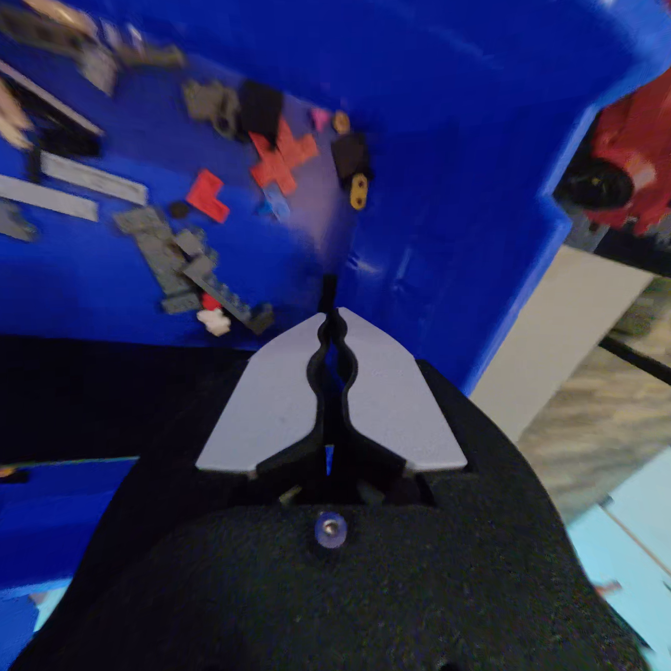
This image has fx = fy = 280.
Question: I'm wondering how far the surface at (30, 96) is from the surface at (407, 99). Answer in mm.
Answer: 134 mm

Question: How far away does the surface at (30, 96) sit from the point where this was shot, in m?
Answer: 0.101 m

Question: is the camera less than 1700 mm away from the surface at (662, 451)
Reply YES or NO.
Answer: NO

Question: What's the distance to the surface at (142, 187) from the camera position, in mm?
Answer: 121 mm

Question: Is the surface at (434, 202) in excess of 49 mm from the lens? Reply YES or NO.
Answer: YES

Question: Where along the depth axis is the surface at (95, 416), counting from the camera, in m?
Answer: 0.112 m

